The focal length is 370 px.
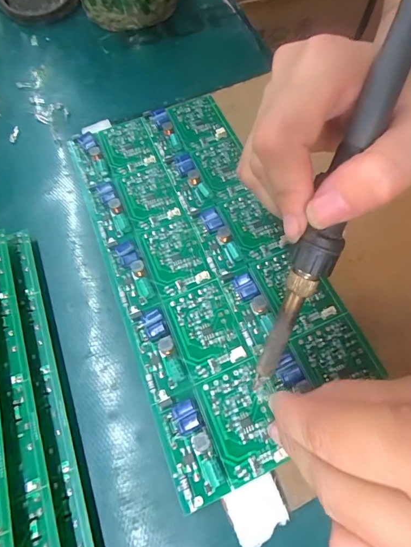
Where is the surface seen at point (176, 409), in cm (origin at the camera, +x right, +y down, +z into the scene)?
(-1.2, 6.0, 17.6)

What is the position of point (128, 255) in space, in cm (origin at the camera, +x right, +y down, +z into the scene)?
(-4.2, -1.1, 21.1)

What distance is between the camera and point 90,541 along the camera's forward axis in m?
0.169

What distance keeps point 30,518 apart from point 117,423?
0.047 meters

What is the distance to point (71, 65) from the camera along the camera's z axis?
305 mm

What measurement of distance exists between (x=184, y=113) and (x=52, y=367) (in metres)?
0.184

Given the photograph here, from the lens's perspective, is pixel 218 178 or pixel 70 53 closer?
pixel 218 178

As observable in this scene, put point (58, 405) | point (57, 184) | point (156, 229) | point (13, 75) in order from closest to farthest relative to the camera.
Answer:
point (58, 405) → point (156, 229) → point (57, 184) → point (13, 75)

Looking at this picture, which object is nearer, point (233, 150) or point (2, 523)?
point (2, 523)

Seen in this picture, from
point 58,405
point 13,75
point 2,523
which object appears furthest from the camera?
point 13,75

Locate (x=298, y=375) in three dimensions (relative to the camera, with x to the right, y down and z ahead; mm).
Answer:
(44, 47, 177)

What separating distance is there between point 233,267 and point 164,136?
108mm

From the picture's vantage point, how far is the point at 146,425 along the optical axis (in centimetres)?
19.1

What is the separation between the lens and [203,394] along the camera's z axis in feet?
0.600

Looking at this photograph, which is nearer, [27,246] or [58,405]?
[58,405]

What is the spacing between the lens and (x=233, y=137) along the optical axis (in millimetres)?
246

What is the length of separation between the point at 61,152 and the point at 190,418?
202 mm

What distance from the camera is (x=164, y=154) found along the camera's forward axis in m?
0.244

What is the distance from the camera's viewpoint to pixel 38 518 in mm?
163

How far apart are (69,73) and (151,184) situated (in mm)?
147

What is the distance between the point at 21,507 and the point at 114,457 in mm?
39

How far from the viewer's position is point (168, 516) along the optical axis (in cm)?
17.6

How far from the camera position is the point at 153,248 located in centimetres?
21.7
